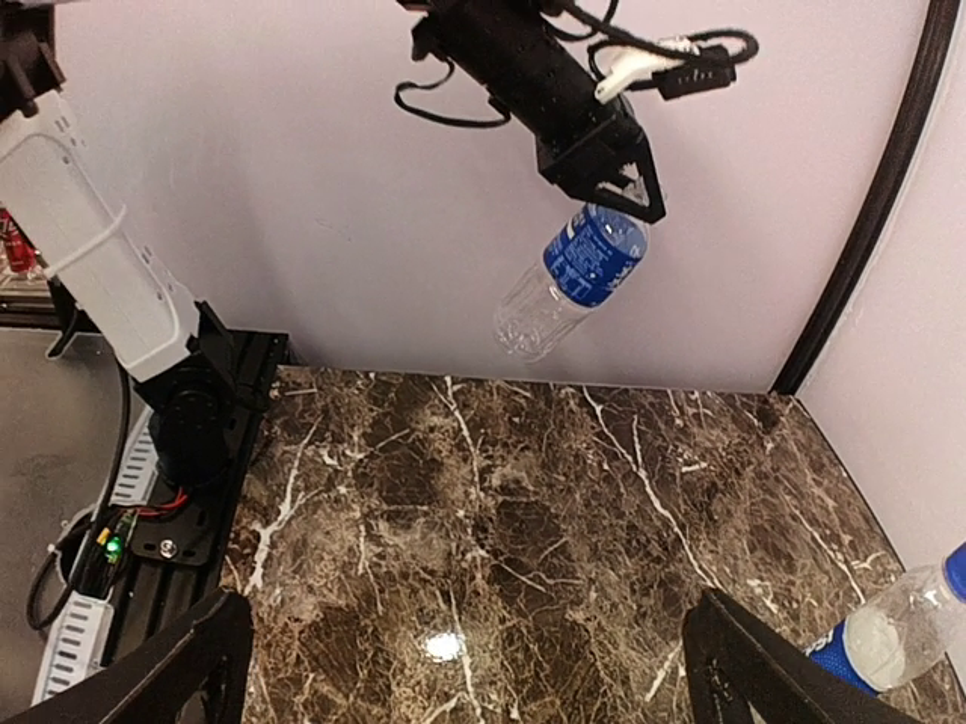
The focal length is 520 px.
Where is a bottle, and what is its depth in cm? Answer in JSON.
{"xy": [601, 245], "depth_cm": 36.5}
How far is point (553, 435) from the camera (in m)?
0.529
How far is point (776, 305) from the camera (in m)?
0.627
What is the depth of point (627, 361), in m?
0.660
